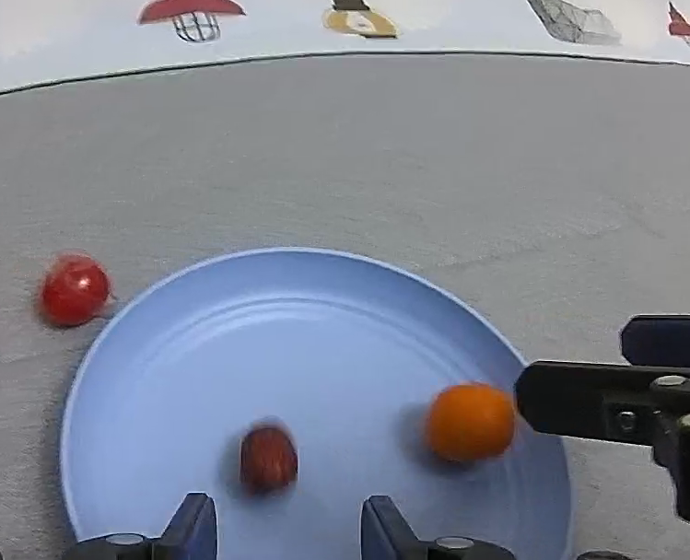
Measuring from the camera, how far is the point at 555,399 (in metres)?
0.17

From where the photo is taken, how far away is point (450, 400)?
0.27 meters

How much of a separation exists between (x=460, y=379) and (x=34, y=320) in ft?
0.64

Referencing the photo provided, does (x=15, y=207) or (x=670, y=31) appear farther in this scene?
(x=670, y=31)

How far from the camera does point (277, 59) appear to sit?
1.566ft

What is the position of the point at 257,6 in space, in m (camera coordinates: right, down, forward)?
(-0.065, -0.215, 0.504)

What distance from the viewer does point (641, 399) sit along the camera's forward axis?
0.15m

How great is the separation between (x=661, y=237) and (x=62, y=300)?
0.38 m

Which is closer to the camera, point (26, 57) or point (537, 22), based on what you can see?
point (26, 57)

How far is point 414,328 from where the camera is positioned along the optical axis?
315 millimetres

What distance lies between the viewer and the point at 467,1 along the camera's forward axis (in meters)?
0.60

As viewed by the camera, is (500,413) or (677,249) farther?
(677,249)

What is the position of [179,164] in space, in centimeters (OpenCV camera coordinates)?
(-9.3, -6.7, 37.8)

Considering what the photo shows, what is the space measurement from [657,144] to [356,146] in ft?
0.94

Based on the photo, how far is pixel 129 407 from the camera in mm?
256

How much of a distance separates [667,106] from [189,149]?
467 millimetres

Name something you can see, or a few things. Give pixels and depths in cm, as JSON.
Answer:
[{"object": "dark red date", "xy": [269, 458], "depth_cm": 24.5}, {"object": "light blue plate", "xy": [220, 336], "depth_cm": 29.2}]

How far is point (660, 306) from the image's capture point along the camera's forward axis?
1.289 ft
